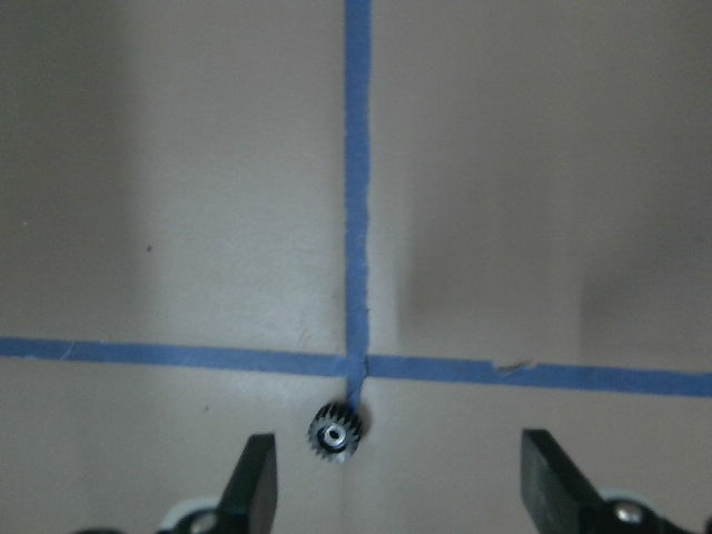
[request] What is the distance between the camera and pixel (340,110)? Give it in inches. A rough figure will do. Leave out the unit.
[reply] 8
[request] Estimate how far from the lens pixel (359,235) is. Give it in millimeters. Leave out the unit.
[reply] 205
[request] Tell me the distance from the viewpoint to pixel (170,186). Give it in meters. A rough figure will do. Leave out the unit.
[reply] 0.22
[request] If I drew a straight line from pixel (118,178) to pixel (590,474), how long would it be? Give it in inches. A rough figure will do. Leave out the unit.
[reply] 8
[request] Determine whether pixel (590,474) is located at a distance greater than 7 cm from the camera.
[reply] yes
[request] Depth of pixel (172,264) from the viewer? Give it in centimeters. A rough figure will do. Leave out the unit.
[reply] 22
